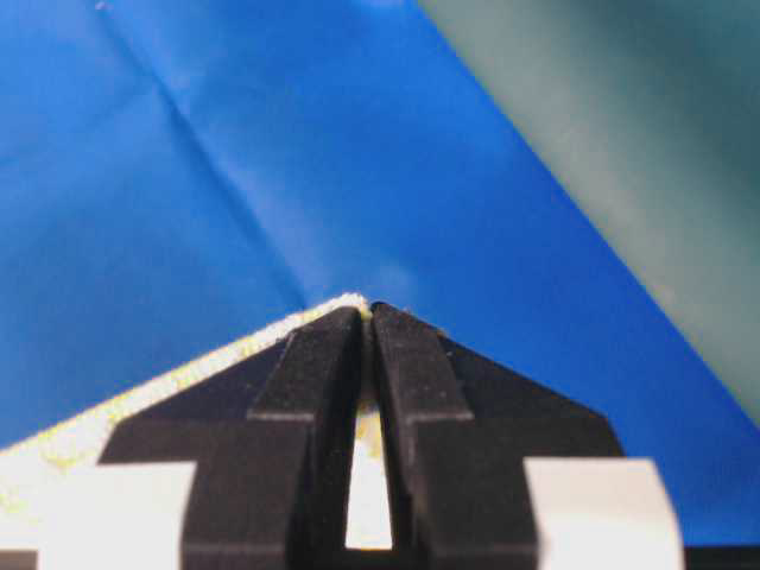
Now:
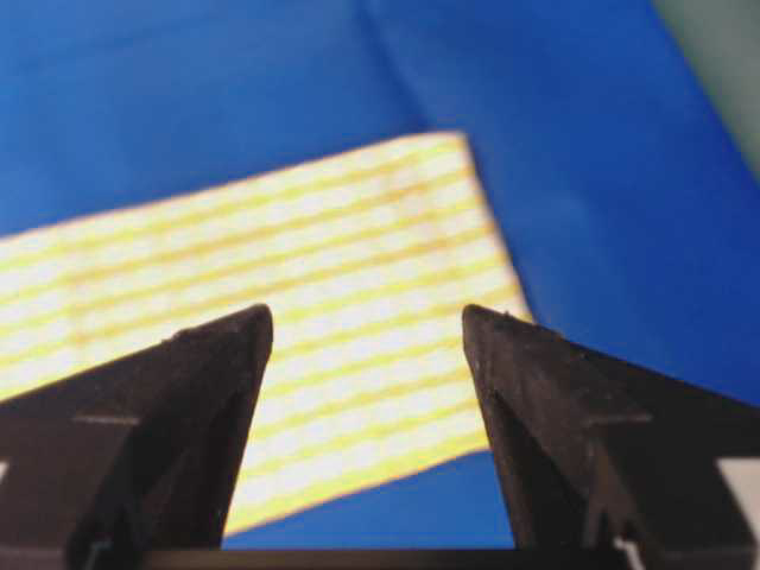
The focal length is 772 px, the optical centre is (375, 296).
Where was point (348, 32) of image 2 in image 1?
[136, 155]
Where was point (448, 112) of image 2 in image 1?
[245, 213]
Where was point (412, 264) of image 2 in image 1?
hidden
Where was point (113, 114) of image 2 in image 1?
out of view
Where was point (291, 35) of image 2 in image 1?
[80, 170]
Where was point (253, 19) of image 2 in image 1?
[40, 162]
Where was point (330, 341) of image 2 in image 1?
hidden
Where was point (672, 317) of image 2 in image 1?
hidden
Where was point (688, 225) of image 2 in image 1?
[495, 274]
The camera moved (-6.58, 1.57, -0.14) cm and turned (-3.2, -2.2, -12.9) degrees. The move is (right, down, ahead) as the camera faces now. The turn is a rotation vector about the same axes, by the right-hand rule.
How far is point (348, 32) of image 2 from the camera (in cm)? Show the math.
Same point in image 1: (136, 155)
Lens distortion: small
Corrected for the turn = (136, 155) rotated by (3.2, 2.2, 12.9) degrees = (207, 65)
Parallax in x = 207 - 348 = -141 px
Pixels from centre = 207 - 375 = -168 px
Depth = (focal length * move right - pixels from centre * move ahead) / parallax = (772 * (-6.58) - (-168) * (-0.14)) / (-141) = (-5079.76 - 23.52) / (-141) = -5103.28 / (-141) = 36.2 cm
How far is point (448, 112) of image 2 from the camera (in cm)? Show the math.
Same point in image 1: (245, 213)
Lens distortion: small
Corrected for the turn = (245, 213) rotated by (3.2, 2.2, 12.9) degrees = (301, 146)
Parallax in x = 301 - 448 = -147 px
Pixels from centre = 301 - 375 = -74 px
Depth = (focal length * move right - pixels from centre * move ahead) / parallax = (772 * (-6.58) - (-74) * (-0.14)) / (-147) = (-5079.76 - 10.36) / (-147) = -5090.12 / (-147) = 34.6 cm
